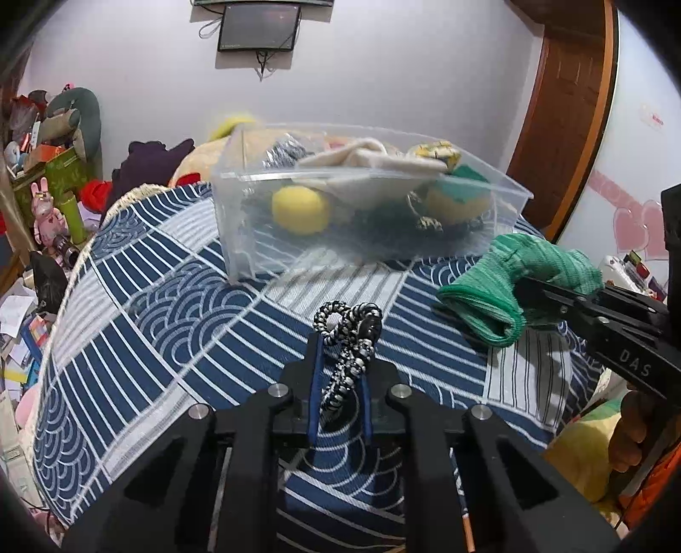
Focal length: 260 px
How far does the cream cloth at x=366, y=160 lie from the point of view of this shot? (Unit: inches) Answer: 5.9 inches
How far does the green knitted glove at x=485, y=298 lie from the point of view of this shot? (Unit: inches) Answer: 5.4 inches
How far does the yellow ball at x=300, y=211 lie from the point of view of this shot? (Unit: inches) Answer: 5.7 inches
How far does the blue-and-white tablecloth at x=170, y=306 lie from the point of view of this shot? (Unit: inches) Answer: 5.6 inches
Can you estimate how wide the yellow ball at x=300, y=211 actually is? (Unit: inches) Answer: 1.4 inches
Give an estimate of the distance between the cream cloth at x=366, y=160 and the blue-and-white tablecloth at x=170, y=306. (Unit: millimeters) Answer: 155 millimeters
